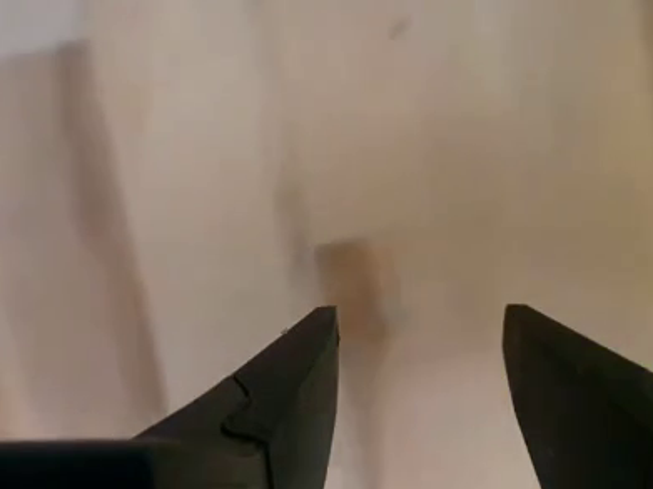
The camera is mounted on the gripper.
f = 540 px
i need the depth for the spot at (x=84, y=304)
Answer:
0.141 m.
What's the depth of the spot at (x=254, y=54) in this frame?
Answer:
0.127 m.
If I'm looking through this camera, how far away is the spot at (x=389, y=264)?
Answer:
0.128 m.
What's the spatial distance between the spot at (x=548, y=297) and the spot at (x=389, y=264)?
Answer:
0.038 m.
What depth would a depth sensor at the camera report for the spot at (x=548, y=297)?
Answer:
0.123 m.
